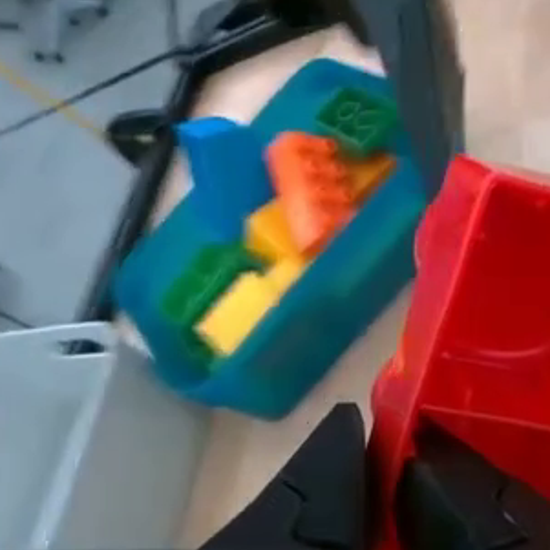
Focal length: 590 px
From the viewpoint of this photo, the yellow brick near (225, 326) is 28.2 cm away.
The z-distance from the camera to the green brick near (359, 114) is 31.4 cm.
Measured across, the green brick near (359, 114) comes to 3.2 cm.
